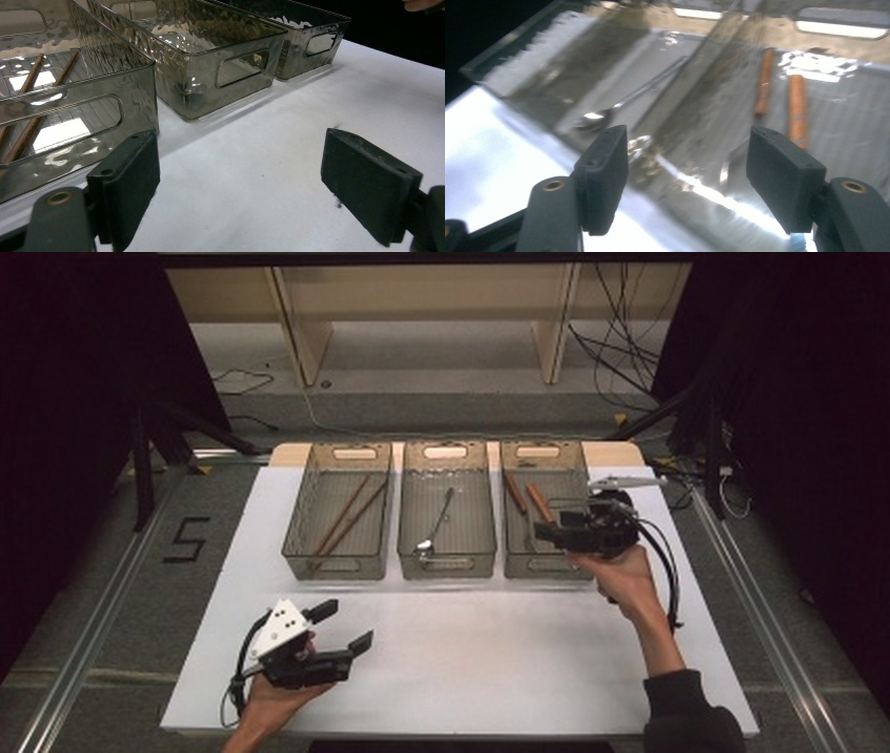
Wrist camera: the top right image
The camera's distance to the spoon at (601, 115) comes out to 311 mm.
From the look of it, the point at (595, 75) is 376 mm from the camera.
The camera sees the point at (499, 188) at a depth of 289 mm.
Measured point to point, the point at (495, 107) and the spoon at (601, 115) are 236 mm apart.
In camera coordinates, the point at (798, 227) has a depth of 71 mm.
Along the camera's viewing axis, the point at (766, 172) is 84 mm out.
